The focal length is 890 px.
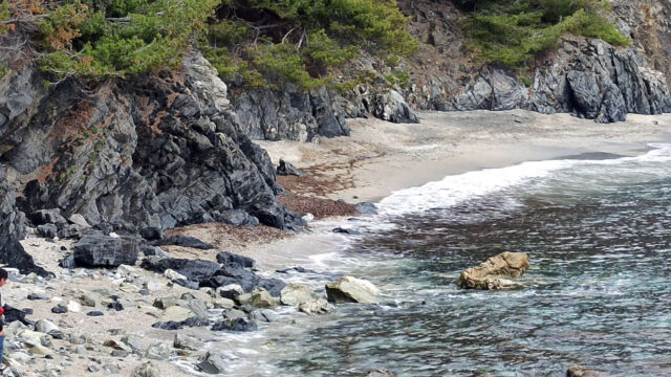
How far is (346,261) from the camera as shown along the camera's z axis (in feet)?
65.0

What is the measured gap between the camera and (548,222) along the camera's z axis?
78.2ft

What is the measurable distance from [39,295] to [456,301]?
23.8 feet

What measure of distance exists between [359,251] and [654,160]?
19357mm

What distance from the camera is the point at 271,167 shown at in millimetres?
25287

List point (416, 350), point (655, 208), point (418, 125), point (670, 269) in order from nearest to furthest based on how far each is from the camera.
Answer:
point (416, 350) < point (670, 269) < point (655, 208) < point (418, 125)

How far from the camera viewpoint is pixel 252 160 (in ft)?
79.4

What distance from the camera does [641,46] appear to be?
2248 inches

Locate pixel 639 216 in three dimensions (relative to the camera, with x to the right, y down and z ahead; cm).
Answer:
(809, 73, 2462)

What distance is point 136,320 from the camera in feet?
46.9

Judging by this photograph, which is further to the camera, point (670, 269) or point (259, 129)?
point (259, 129)

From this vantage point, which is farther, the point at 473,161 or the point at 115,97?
the point at 473,161

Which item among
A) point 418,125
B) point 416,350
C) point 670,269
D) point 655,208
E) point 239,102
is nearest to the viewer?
point 416,350

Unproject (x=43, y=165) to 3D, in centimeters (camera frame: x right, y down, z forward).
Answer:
(-632, -48, 1895)

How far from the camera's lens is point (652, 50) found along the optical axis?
57.7 m

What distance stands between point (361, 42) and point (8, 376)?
24804 mm

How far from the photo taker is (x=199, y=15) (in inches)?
931

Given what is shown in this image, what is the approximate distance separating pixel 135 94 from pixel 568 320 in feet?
38.8

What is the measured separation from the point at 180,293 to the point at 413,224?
29.5ft

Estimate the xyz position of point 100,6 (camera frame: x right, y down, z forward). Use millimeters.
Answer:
(-5383, -4163, 20010)

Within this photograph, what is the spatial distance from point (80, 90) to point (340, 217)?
805cm

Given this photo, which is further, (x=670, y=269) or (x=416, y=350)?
(x=670, y=269)

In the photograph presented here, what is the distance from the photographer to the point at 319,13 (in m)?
32.5
